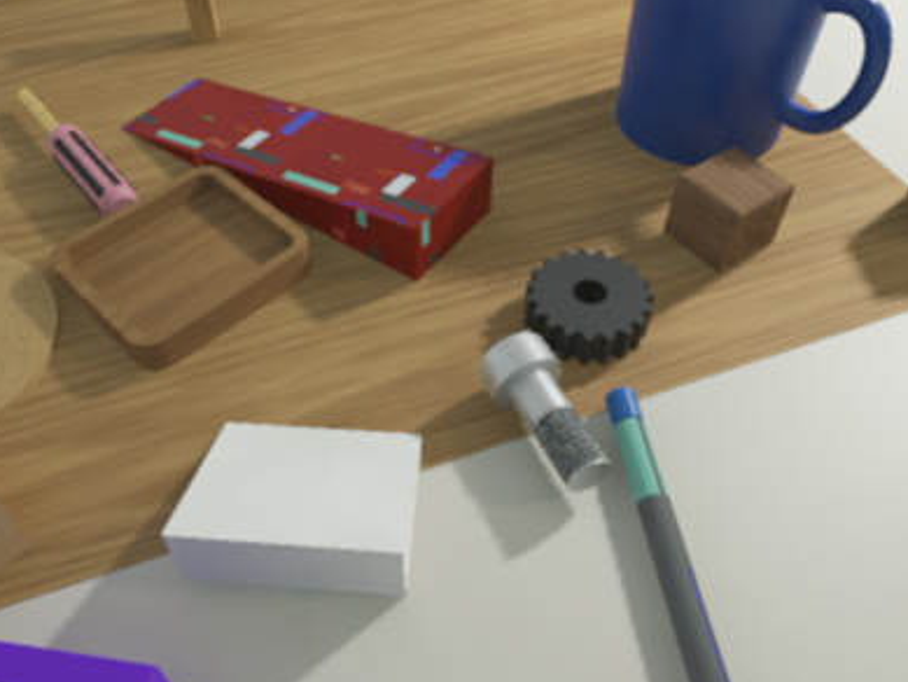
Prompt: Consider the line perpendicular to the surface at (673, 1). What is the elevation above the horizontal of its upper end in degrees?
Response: 1

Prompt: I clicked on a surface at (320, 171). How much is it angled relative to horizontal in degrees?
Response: 9

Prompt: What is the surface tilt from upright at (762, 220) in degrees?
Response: 1

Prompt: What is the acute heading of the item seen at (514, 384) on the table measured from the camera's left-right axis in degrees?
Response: 64

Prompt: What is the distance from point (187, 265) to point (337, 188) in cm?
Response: 7

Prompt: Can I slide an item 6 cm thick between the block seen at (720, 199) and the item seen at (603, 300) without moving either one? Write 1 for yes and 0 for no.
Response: 0

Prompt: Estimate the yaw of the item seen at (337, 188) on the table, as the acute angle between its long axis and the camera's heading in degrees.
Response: 56

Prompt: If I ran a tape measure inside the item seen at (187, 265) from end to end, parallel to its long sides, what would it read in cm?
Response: 7

